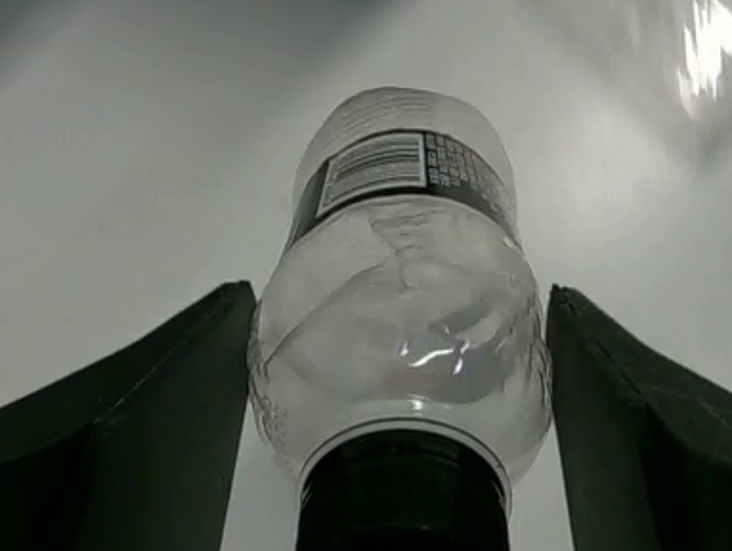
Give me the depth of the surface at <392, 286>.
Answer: I'd estimate 13.2 cm.
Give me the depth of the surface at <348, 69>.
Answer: I'd estimate 47.2 cm.
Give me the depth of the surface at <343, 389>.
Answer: I'd estimate 12.3 cm.
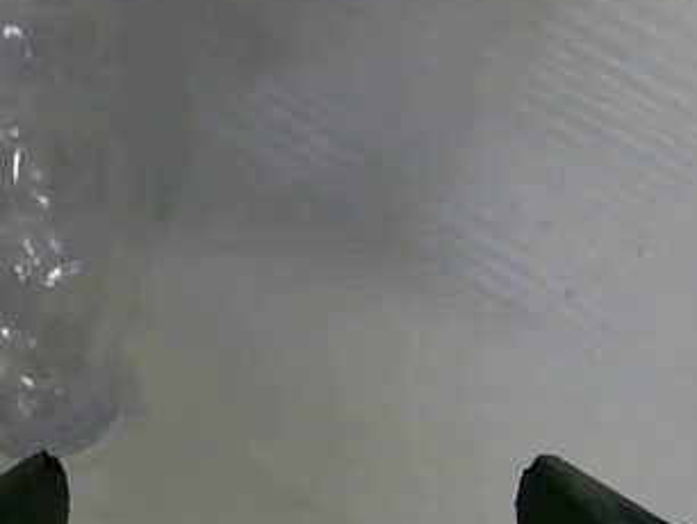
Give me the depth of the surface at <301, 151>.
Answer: I'd estimate 21.9 cm.
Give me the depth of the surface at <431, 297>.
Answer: I'd estimate 23.6 cm.
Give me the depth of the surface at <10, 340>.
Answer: I'd estimate 25.7 cm.
